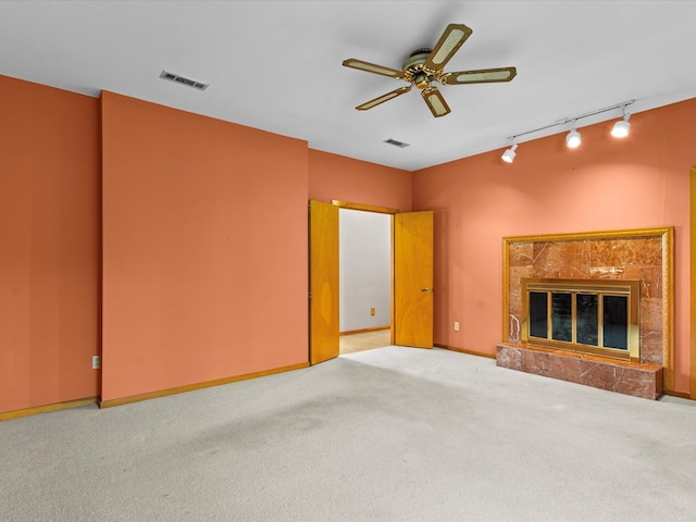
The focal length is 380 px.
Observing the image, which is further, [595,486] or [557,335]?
[557,335]

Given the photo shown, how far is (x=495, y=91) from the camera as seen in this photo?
335 centimetres

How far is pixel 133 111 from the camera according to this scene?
11.2 ft

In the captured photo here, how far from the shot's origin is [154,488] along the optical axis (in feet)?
6.89

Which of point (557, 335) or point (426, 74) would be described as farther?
point (557, 335)

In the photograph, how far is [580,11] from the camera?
2.30 meters

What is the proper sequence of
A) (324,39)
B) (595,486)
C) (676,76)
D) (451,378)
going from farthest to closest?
(451,378) > (676,76) > (324,39) > (595,486)

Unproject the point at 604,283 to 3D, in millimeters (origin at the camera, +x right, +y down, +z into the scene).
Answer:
(2706, 236, 3977)

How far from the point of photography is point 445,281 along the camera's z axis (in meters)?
5.55

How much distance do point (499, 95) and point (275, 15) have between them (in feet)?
6.94

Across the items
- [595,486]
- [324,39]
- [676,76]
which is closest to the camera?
[595,486]

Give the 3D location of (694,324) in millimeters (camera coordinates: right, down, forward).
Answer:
(3144, 577, 3416)

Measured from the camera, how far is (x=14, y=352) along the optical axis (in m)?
3.06

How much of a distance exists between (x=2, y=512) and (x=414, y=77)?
3565 mm

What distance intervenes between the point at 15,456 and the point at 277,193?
3.11m

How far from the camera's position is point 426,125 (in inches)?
163

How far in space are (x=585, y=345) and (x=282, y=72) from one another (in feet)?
13.5

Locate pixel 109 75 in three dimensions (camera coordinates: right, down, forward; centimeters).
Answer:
(-193, -150, 304)

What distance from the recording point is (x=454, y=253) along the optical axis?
215 inches

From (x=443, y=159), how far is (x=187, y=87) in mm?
3538

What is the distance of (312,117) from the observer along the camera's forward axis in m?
3.90

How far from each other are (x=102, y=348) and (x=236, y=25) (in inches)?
110
